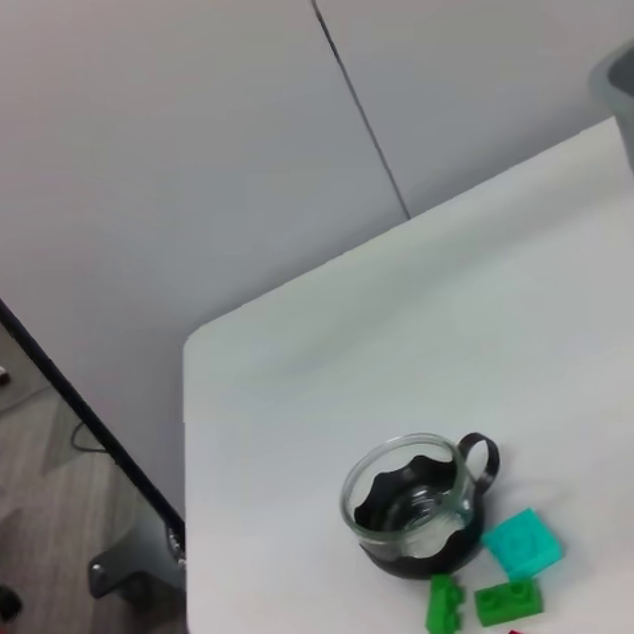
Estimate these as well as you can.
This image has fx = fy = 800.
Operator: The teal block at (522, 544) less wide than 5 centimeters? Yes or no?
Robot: Yes.
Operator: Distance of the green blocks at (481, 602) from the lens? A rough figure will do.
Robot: Roughly 40 centimeters from the viewpoint.
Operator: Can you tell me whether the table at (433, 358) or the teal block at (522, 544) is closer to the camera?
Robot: It looks like the teal block is nearer.
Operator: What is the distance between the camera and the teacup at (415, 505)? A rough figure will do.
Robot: About 47 centimeters.
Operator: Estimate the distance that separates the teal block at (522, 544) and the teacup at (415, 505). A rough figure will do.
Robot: I'd say 7 centimeters.
